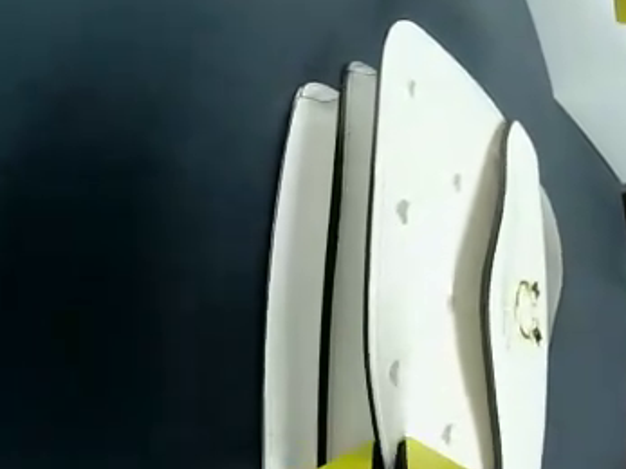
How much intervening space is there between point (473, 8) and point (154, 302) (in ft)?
1.234

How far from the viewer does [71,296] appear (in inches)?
4.22

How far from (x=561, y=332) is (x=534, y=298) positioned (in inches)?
7.01

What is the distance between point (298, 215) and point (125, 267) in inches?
2.80

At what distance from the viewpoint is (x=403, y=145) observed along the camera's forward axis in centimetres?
12.2

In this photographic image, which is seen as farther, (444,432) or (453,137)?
(453,137)

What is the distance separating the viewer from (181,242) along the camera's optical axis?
132 mm

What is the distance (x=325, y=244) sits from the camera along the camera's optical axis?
0.155m

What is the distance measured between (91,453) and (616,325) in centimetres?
56.3

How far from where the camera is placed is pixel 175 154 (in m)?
0.137

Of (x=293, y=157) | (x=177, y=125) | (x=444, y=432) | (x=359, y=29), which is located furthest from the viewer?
(x=359, y=29)

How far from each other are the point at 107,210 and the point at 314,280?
84mm

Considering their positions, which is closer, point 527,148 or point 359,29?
point 527,148

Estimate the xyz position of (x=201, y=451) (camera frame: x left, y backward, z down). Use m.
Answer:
(0.043, -0.116, 0.074)

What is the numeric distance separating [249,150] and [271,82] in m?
0.038

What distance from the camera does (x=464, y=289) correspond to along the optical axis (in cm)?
12.8

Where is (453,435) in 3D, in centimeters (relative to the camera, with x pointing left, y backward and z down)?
(-4.6, -11.0, 6.8)

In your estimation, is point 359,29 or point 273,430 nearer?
point 273,430

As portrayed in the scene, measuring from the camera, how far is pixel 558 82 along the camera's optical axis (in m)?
0.382

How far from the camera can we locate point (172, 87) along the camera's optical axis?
141mm

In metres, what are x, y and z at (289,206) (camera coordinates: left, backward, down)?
(0.010, -0.156, -0.011)

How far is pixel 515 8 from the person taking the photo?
1.292 feet

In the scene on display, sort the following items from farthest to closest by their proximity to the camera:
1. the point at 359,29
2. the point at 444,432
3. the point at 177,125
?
the point at 359,29 → the point at 177,125 → the point at 444,432
